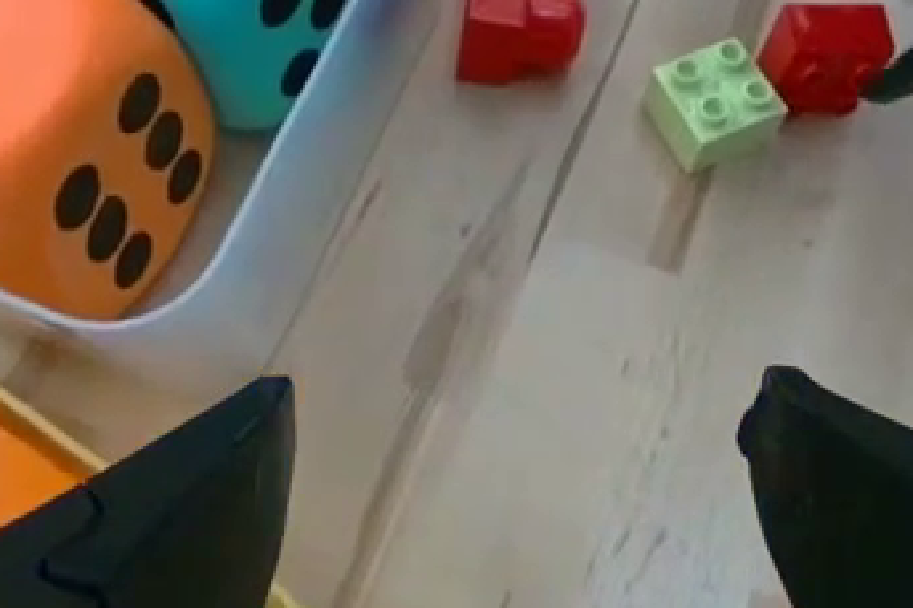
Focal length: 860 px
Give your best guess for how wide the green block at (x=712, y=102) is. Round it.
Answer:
4cm
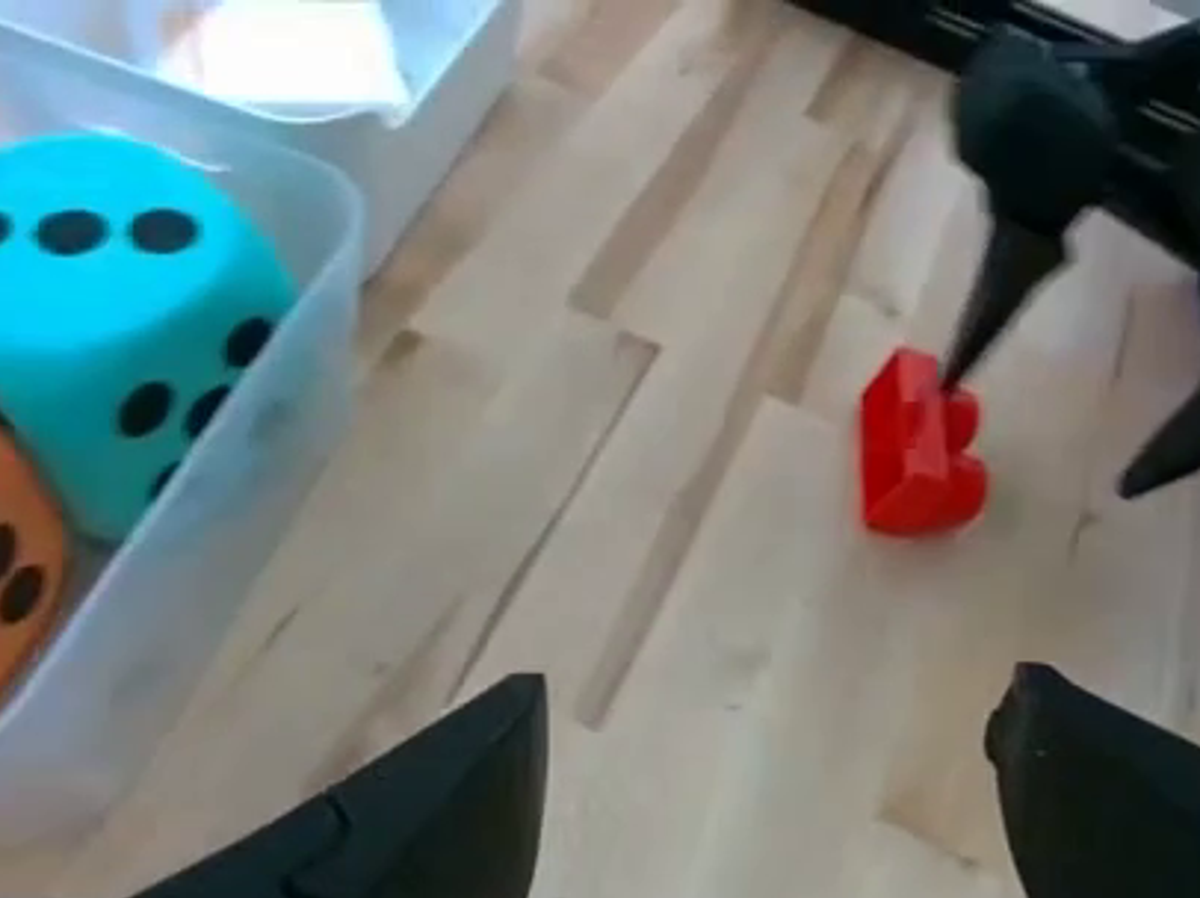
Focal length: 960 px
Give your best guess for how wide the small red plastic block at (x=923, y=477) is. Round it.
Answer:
4cm
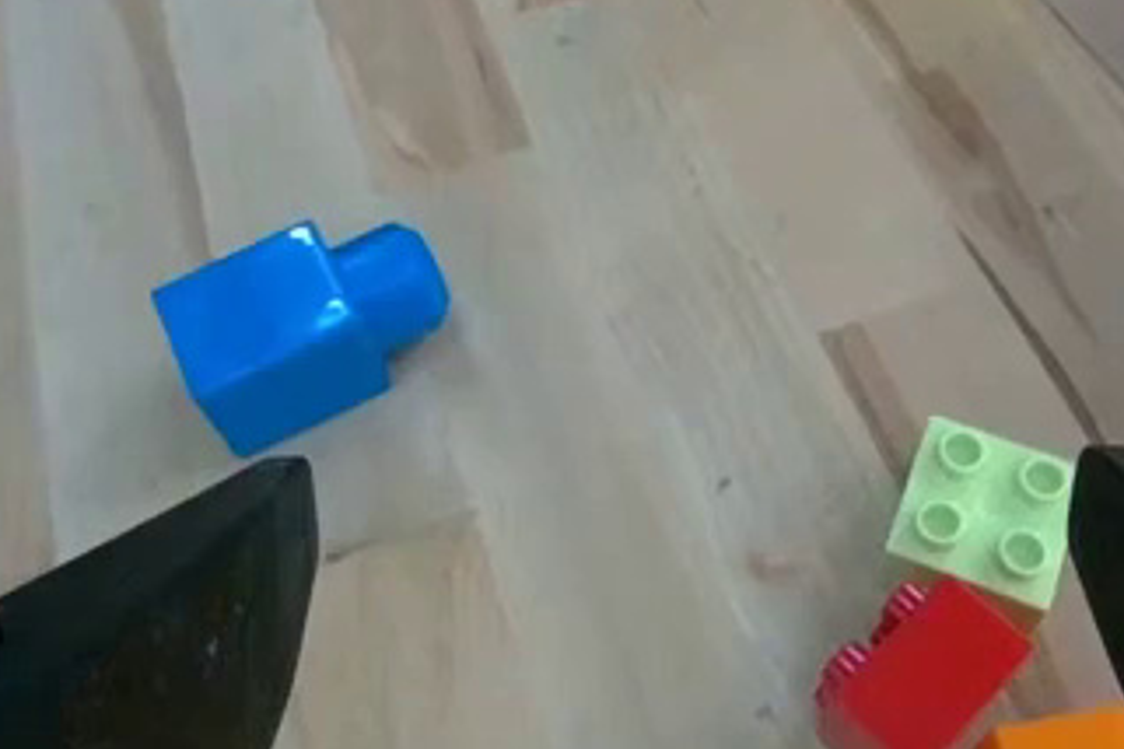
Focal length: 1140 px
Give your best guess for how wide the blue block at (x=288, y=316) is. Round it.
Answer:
6cm
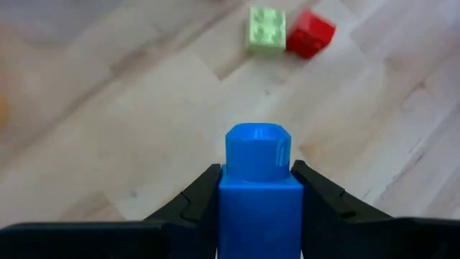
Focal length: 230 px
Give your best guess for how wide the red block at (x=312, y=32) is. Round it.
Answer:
3cm
